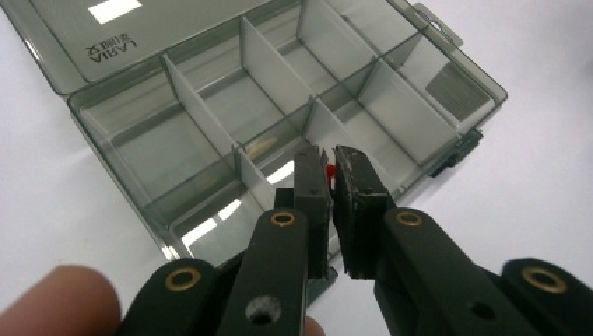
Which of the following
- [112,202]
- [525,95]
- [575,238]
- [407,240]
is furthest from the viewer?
[525,95]

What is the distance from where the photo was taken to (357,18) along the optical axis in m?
0.23

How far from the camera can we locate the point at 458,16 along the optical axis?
0.26m

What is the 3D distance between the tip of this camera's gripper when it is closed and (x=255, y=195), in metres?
0.07

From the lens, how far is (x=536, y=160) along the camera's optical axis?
21.5cm

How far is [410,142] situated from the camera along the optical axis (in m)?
0.19

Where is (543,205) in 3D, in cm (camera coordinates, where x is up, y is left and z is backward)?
(-2.5, -16.7, -20.2)

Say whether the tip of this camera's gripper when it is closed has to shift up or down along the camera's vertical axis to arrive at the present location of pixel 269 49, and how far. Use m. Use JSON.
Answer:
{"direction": "up", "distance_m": 0.070}

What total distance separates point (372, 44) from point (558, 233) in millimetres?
180

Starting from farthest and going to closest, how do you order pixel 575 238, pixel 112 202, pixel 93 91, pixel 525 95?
pixel 525 95 → pixel 575 238 → pixel 112 202 → pixel 93 91

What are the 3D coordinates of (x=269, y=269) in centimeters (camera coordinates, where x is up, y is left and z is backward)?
(-1.9, 0.5, -5.8)

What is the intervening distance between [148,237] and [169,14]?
151 millimetres

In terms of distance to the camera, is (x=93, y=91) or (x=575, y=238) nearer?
(x=93, y=91)

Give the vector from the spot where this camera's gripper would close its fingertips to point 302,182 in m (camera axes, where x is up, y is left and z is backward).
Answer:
(0.002, 0.009, 0.028)

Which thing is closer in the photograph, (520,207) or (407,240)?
(407,240)

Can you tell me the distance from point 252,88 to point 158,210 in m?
0.10

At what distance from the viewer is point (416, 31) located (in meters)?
0.19

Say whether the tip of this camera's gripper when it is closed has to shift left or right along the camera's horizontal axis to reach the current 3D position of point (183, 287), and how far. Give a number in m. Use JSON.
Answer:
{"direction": "left", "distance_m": 0.032}

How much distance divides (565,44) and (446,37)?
16.4cm

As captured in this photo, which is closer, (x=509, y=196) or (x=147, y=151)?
(x=147, y=151)

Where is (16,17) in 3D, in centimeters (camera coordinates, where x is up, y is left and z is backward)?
(9.4, 17.5, -19.0)

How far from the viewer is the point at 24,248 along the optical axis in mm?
147

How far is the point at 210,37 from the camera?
0.532ft

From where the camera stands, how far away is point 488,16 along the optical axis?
0.867ft

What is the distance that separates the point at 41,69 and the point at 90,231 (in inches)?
4.12

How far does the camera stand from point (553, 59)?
25.6 centimetres

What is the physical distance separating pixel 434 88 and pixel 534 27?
0.15 metres
